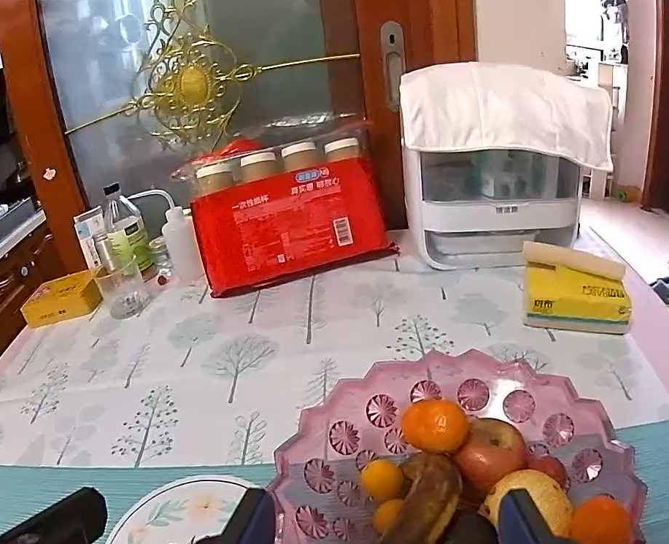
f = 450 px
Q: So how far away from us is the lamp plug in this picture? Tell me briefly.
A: I don't see any lamp plug in this image.
Q: If I'm looking through this camera, how far away is pixel column 138, row 491? Tell me briefly.
A: It's roughly 386 mm from the lens.
Q: Using depth, how far is the red apple at column 490, row 447 from pixel column 91, row 198? Tell me briefly.
A: Around 904 mm.
Q: Tell me the distance from the camera to the browned banana. Tell me briefly.
A: Roughly 236 mm from the viewpoint.
Q: Is the pink scalloped plate at column 311, row 461 more distant from the camera than 600 mm?
A: no
Q: Give me the depth of pixel column 446, row 115. Tell me briefly.
A: Roughly 539 mm from the viewpoint.
